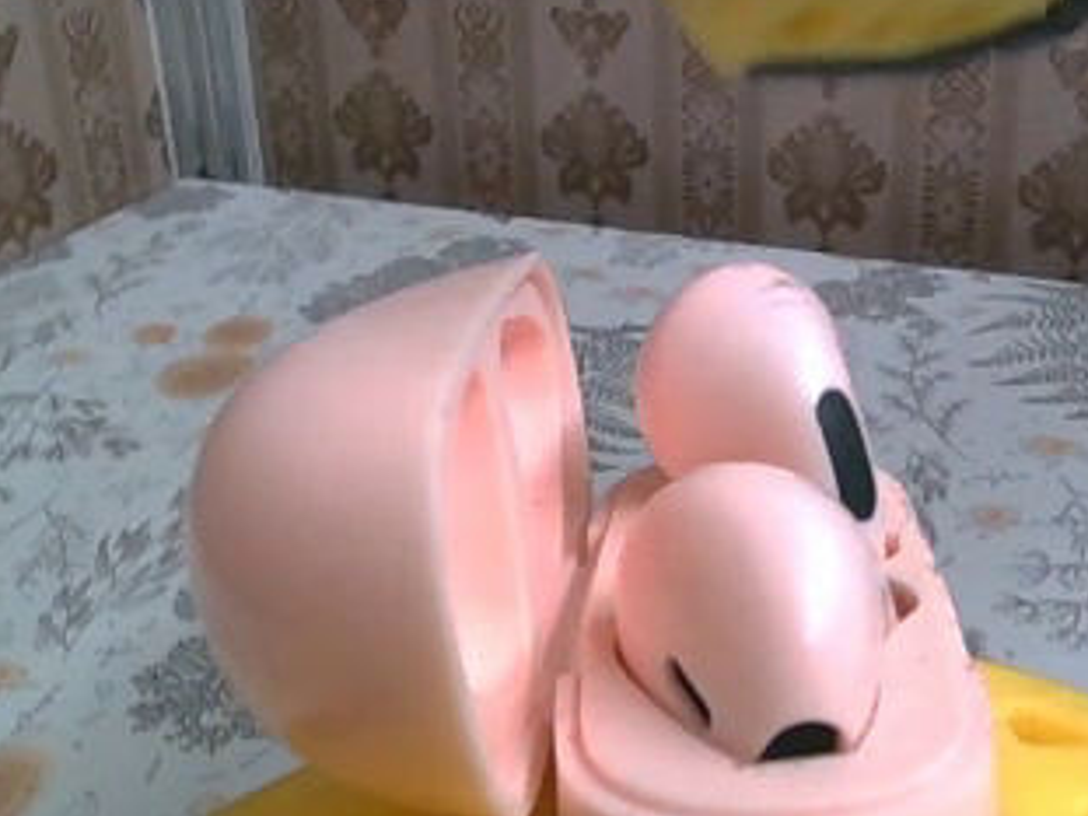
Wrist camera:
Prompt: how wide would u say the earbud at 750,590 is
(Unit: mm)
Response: Somewhere near 12 mm.

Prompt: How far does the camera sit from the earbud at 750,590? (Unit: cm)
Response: I'd estimate 5.9 cm.

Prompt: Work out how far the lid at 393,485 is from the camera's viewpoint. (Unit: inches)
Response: 2.2 in from the camera.

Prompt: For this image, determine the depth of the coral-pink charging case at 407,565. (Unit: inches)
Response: Looks like 2.2 in.

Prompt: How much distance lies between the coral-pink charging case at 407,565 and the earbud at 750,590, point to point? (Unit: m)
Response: Close to 0.015 m.

